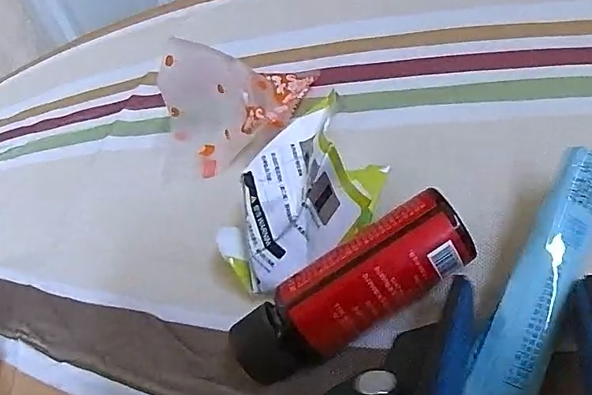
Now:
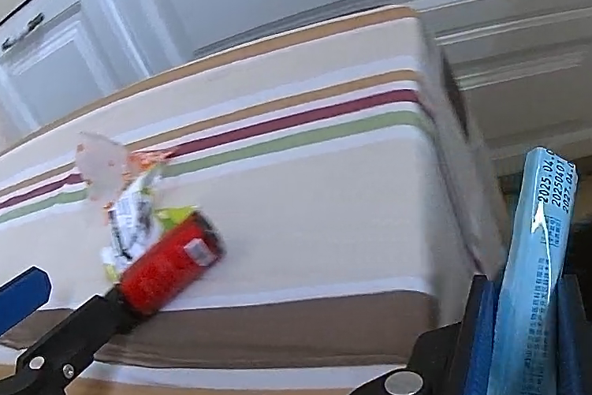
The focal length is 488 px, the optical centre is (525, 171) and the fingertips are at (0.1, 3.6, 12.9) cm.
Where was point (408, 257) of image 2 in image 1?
out of view
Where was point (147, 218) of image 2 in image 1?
[322, 191]
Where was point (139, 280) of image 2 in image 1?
[331, 307]
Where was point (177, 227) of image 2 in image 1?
[408, 216]
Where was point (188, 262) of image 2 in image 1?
[427, 276]
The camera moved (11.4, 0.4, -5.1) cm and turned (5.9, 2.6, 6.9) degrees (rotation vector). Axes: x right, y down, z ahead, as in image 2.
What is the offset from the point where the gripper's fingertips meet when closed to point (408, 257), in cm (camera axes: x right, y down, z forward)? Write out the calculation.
In image 1: out of view, so can't triangulate
Depth ≈ 17.6 cm
Right of the camera ≈ -4.4 cm
Down from the camera ≈ 3.2 cm
Offset = (right, down, depth) − fingertips = (-4.4, 3.2, 17.6) − (0.1, 3.6, 12.9) = (-4.5, -0.4, 4.7) cm
Between the fingers? no
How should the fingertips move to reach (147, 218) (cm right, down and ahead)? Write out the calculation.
In image 1: (322, 191)
Lens distortion: too large to triangulate
Depth ≈ 17.2 cm
Right of the camera ≈ -17.3 cm
Down from the camera ≈ 2.2 cm
Offset = (right, down, depth) − fingertips = (-17.3, 2.2, 17.2) − (0.1, 3.6, 12.9) = (-17.4, -1.4, 4.3) cm
Between the fingers? no
